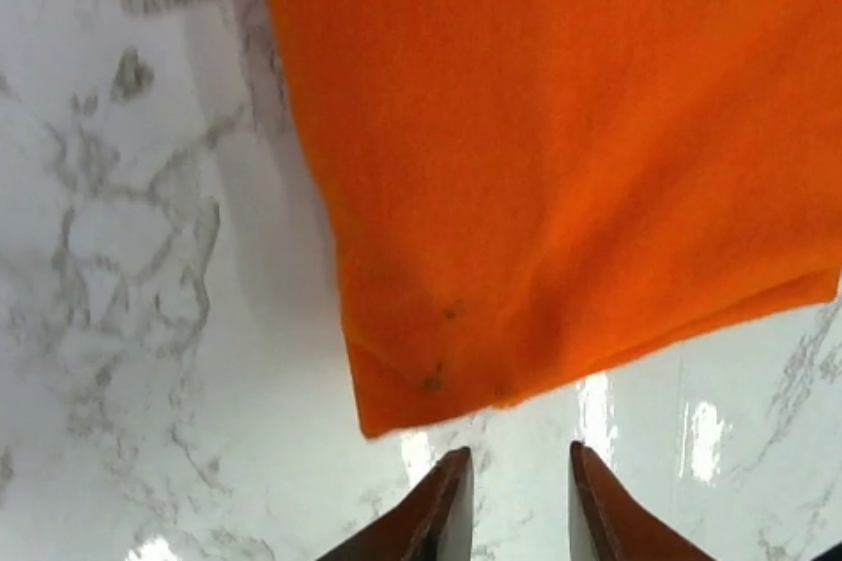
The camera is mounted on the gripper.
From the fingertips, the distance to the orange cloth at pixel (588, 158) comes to 6.6 cm.
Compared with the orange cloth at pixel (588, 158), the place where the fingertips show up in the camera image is lower.
